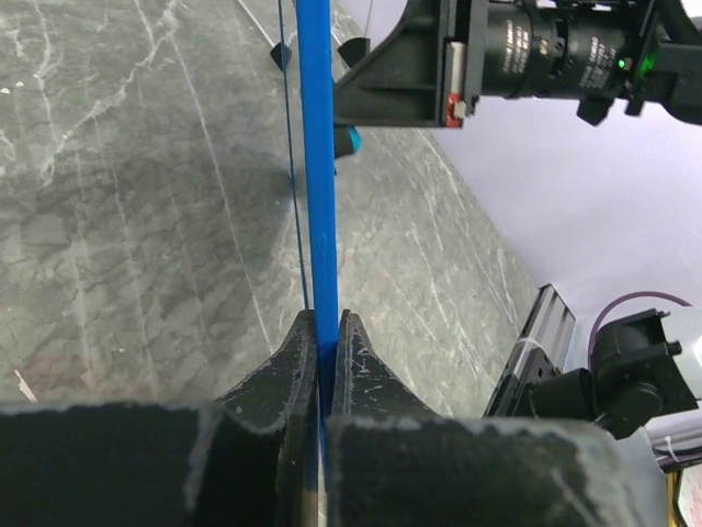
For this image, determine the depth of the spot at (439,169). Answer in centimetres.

~64.1 cm

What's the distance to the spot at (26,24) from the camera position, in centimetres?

~28.9 cm

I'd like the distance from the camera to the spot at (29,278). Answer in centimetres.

~22.0 cm

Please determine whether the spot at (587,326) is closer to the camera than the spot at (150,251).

no

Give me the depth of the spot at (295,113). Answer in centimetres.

~45.4 cm

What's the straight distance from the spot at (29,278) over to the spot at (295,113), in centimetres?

~29.4 cm

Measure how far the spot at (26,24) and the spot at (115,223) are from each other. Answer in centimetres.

~14.2 cm

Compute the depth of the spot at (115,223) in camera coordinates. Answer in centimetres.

~26.6 cm

